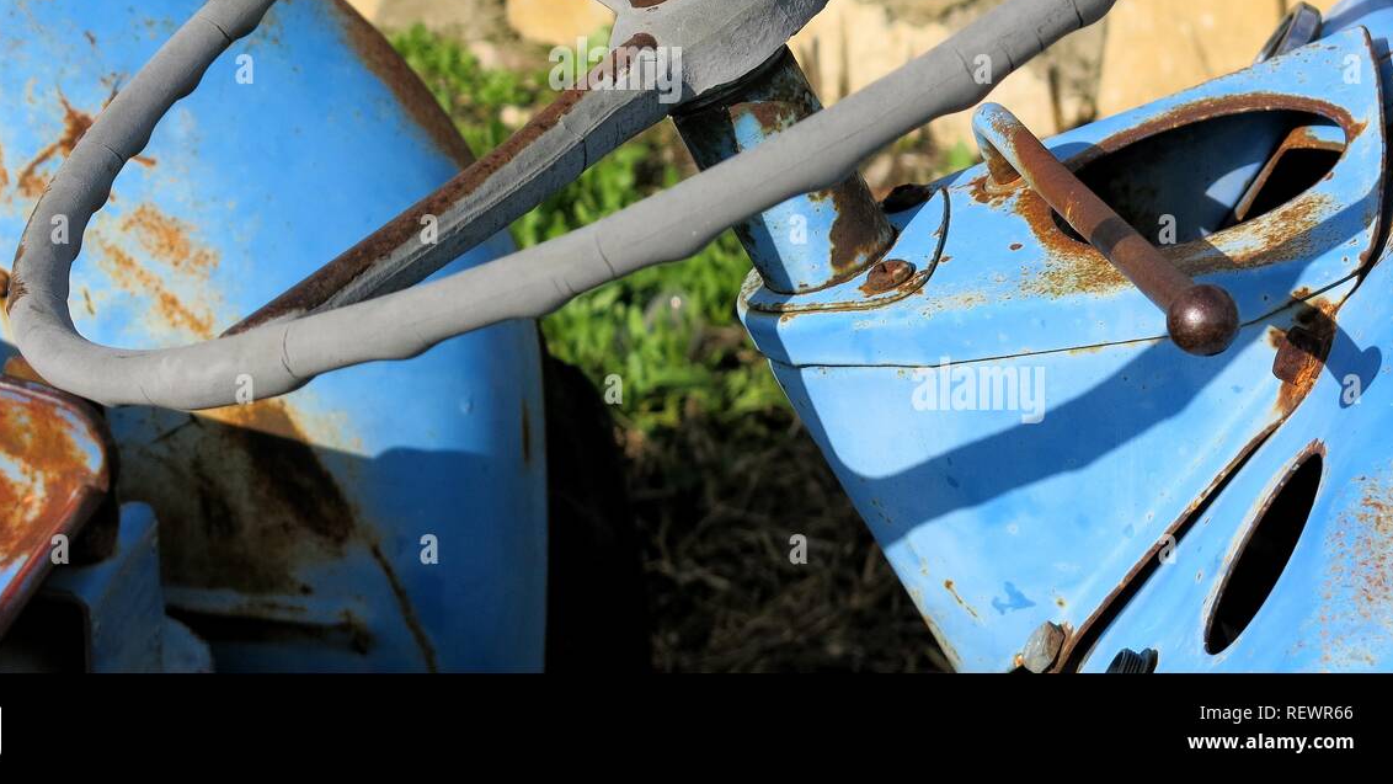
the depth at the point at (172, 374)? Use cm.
62.5
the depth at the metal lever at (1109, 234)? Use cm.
69.4
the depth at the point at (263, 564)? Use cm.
81.0
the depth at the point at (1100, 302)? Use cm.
72.7
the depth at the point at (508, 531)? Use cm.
85.1
